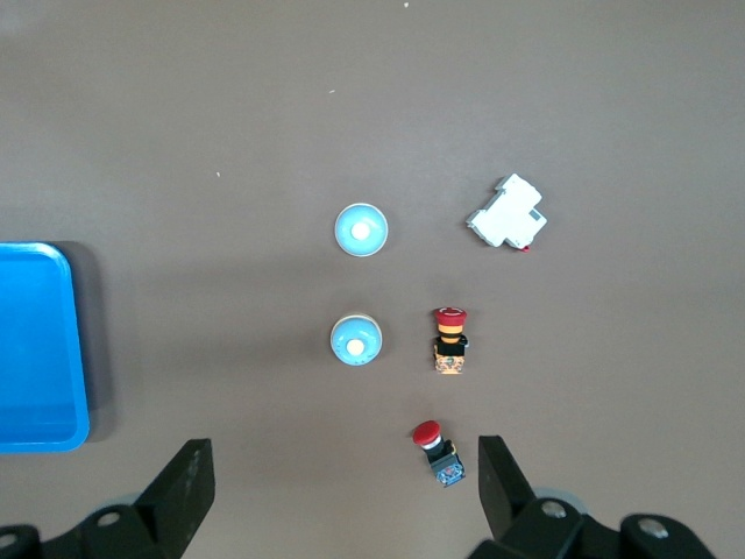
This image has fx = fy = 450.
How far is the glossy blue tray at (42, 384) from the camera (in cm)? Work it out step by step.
Real size ≈ 26.1 cm
Edges: (44, 243), (44, 451)
Size in pixels = 451 − 243 = 208 px
Distance = focal length × real size / size in pixels = 450 × 26.1 / 208 = 56.5 cm
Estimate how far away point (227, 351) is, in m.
0.573
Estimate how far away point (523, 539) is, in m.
0.093
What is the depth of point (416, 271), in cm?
55.7
